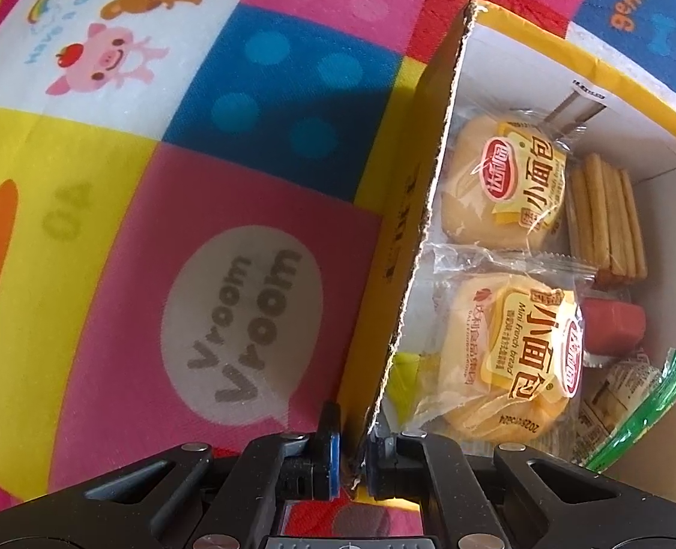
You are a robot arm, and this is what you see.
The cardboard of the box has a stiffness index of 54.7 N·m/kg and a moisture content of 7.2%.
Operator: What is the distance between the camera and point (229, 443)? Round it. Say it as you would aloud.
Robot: Nineteen centimetres.
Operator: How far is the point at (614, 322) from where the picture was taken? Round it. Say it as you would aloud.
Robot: Eighteen centimetres.
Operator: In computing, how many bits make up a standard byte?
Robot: A standard byte is made up of eight bits.
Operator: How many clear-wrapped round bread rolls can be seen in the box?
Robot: There are two wrapped bread rolls in the box.
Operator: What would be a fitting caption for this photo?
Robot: A robot gripper closes on the edge of an open box of packaged snacks on a colourful patterned cloth.
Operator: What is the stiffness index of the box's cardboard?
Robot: The stiffness index of the cardboard is 54.7 N·m/kg.
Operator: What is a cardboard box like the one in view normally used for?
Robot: It is normally used for storing or carrying things.
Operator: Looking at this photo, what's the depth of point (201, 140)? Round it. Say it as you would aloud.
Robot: Twenty-one centimetres.
